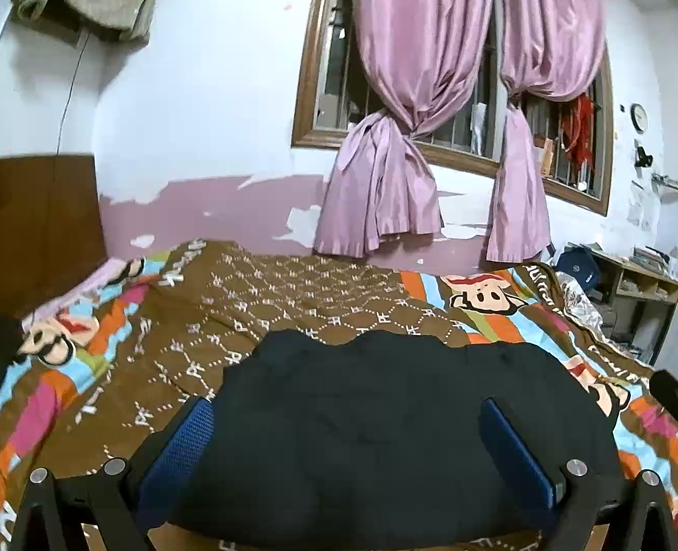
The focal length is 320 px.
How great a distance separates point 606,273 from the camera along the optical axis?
1.11m

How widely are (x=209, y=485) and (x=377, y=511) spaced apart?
14.8 centimetres

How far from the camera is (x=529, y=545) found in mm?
196

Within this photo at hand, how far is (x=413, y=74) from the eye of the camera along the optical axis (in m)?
1.04

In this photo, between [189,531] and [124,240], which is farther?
[124,240]

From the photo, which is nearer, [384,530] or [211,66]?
[384,530]

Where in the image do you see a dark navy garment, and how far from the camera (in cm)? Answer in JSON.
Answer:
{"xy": [382, 435], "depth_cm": 26.4}

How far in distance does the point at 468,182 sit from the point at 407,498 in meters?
1.31

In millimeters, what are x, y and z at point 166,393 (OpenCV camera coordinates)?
(-254, 165, 386)

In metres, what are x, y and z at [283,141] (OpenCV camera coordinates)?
(-0.216, -0.527, 1.142)

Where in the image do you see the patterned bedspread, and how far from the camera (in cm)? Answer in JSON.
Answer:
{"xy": [321, 291], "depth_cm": 93.3}

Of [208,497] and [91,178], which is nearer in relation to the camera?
[208,497]

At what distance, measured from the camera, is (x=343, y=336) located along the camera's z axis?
0.62m

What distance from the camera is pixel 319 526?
0.648ft

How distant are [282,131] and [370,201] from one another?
441 millimetres

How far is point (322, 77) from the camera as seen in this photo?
3.675ft

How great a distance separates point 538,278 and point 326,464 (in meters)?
1.26

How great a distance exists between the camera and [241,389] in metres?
0.31

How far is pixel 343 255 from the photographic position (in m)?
1.24
